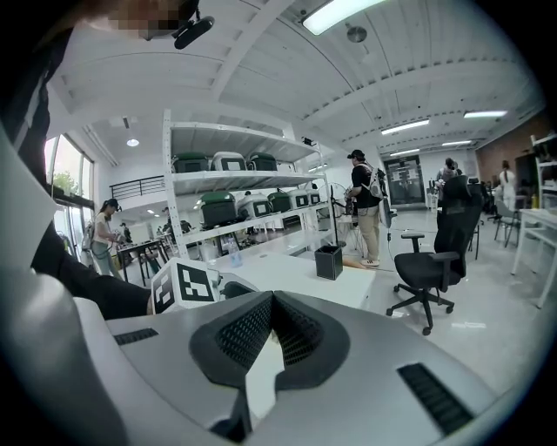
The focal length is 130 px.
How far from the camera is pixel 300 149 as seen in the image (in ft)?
5.20

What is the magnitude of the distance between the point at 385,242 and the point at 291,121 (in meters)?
2.95

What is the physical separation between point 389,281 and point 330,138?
3.39 meters

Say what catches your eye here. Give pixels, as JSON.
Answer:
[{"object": "black swivel chair", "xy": [426, 263]}]

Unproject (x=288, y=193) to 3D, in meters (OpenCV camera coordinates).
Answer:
(0.137, -0.370, 1.544)

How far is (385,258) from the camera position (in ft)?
5.62

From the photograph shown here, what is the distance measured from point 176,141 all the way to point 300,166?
183.4 cm

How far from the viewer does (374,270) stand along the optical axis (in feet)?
5.06

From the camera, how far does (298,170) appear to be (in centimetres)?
215.5

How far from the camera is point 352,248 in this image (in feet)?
7.78

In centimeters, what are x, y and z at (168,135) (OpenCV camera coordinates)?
(-71.9, -59.1, 62.0)

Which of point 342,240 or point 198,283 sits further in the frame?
point 342,240

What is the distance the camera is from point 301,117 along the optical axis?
6.986 ft

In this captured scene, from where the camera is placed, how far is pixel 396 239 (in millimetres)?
2173

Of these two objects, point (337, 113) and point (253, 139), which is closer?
point (253, 139)

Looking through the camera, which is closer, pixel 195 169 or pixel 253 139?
pixel 195 169

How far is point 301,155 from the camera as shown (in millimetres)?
1817

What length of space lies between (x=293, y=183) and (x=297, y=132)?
112.5 cm
